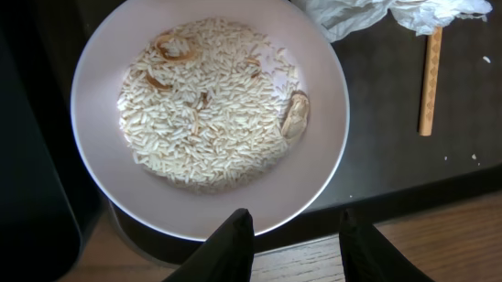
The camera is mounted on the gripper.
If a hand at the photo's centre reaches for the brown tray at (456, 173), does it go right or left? right
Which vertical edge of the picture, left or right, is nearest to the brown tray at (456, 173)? right
